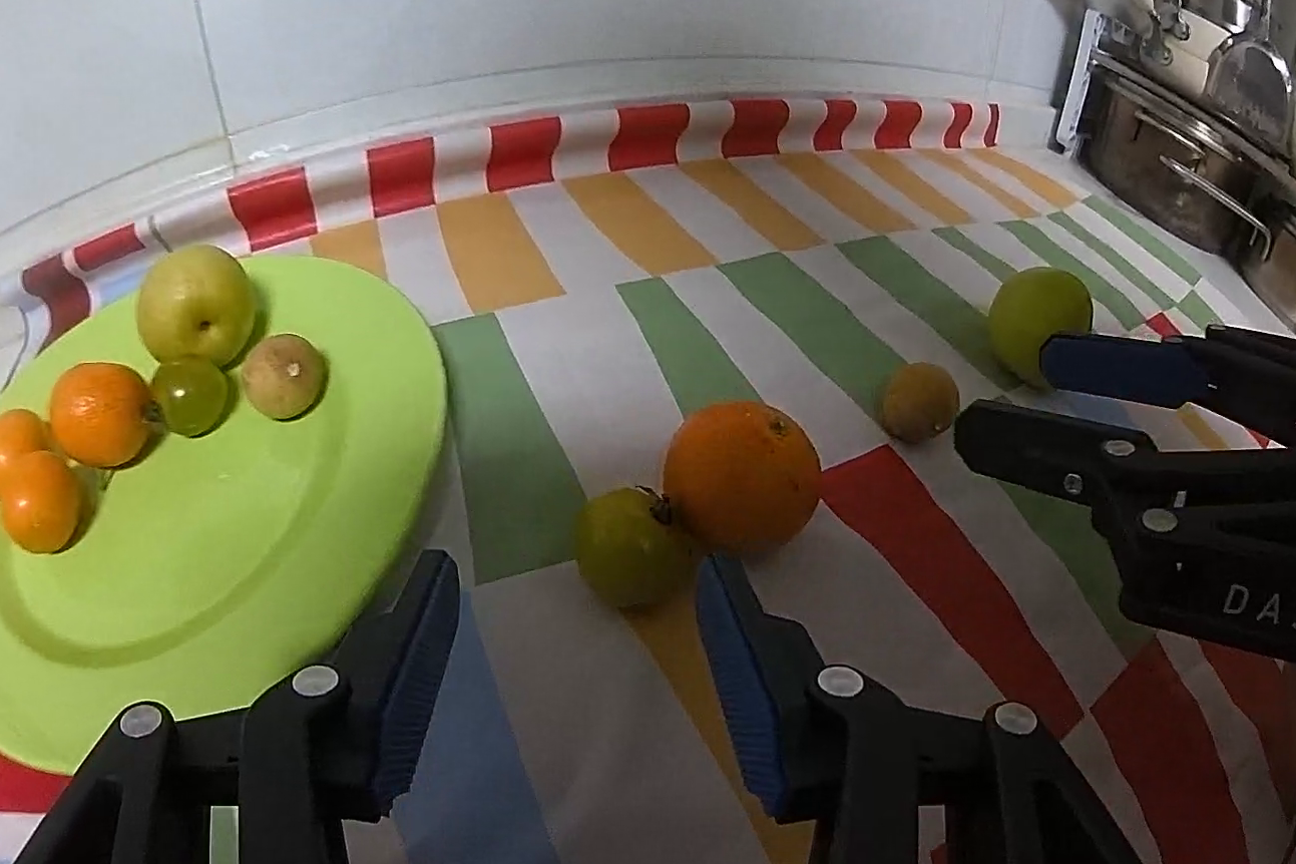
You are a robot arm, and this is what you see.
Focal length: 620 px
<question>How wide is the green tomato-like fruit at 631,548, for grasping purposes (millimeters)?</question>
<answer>About 24 mm.</answer>
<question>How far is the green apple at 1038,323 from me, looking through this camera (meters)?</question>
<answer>About 0.183 m.</answer>
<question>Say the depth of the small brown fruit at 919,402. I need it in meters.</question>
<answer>About 0.174 m.</answer>
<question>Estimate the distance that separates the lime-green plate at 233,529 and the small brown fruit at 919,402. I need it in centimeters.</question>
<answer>About 21.4 cm.</answer>
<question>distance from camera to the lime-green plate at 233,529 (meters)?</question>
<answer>About 0.159 m.</answer>
